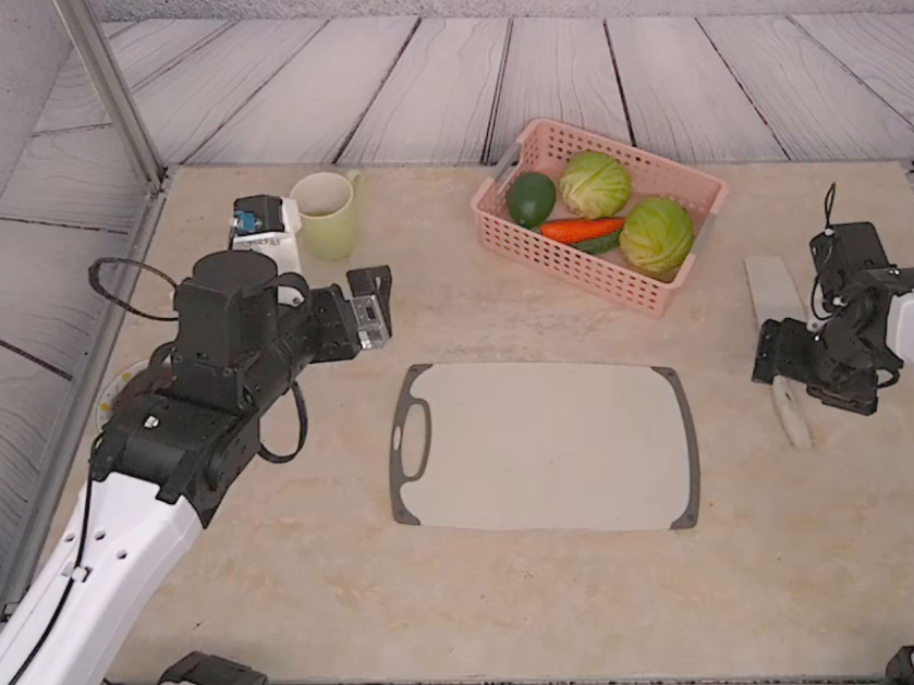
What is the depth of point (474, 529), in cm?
88.0
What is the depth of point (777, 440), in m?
0.95
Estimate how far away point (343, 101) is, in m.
1.19
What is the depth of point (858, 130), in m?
1.23
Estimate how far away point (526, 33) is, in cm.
109.5
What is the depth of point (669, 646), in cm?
81.0
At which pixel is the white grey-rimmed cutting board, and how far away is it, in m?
(564, 445), 0.952 m
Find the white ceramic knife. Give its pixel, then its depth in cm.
(775, 297), 108.2 cm
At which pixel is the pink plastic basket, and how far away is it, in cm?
(540, 147), 121.6 cm
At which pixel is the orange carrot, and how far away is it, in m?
(563, 232), 1.128 m
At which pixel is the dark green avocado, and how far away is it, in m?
(529, 200), 1.149 m
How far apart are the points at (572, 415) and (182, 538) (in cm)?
55.9
